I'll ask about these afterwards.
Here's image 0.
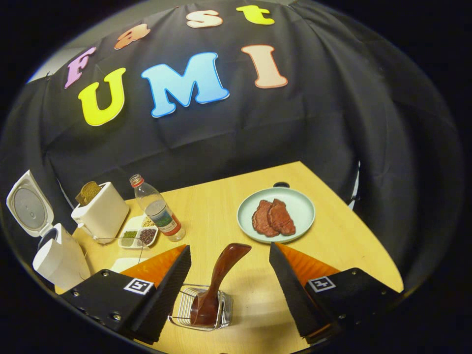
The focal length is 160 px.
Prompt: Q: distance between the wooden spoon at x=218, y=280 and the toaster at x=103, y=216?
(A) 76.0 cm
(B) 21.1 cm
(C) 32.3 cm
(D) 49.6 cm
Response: (D) 49.6 cm

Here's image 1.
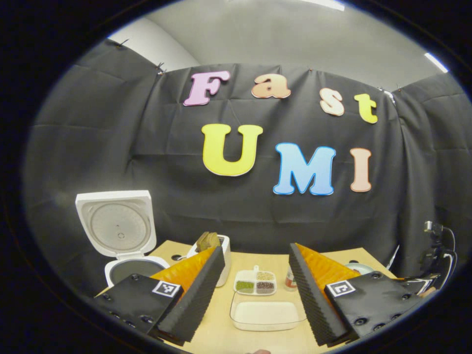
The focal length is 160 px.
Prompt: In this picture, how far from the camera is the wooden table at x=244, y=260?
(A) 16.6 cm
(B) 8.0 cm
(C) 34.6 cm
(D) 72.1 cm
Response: (D) 72.1 cm

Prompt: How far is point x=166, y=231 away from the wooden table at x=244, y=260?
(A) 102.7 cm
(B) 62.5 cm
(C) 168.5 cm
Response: (B) 62.5 cm

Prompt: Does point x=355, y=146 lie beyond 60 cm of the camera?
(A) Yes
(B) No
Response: (A) Yes

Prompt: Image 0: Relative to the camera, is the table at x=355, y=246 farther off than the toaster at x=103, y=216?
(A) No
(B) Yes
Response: (A) No

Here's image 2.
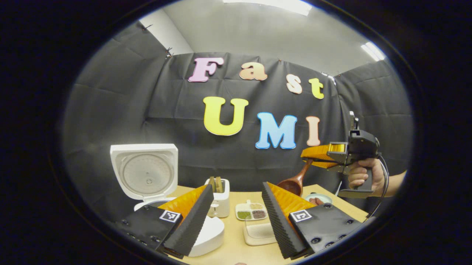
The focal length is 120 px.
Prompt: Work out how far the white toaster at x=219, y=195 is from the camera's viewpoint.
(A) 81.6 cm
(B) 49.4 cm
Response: (B) 49.4 cm

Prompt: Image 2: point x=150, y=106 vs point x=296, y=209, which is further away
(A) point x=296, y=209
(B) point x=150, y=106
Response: (B) point x=150, y=106

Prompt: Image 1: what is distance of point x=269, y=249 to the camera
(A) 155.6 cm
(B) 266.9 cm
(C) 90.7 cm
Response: (C) 90.7 cm

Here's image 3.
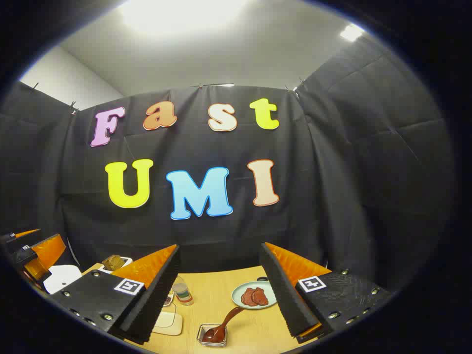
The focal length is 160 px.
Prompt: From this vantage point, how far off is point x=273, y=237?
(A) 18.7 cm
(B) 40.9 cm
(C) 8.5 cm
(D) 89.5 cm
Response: (D) 89.5 cm

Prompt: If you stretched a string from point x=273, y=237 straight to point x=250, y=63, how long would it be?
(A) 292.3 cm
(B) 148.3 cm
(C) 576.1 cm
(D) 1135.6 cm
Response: (A) 292.3 cm

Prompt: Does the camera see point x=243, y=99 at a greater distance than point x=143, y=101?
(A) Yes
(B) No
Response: (A) Yes

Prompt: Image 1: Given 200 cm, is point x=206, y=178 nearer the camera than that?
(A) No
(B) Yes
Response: (B) Yes

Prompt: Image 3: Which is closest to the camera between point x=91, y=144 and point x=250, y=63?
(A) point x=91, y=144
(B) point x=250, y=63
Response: (A) point x=91, y=144

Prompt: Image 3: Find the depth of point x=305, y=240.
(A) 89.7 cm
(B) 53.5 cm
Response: (A) 89.7 cm

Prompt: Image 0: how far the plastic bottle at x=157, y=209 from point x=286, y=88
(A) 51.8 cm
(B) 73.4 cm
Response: (B) 73.4 cm

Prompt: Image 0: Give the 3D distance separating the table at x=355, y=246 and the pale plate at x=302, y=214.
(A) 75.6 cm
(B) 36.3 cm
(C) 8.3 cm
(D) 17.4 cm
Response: (D) 17.4 cm

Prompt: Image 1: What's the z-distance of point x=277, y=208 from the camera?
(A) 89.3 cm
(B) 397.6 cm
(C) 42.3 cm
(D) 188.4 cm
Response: (A) 89.3 cm

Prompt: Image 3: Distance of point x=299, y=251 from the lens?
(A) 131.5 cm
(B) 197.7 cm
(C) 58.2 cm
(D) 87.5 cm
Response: (D) 87.5 cm

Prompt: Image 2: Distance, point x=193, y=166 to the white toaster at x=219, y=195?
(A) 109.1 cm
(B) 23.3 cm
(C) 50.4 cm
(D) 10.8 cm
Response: (C) 50.4 cm

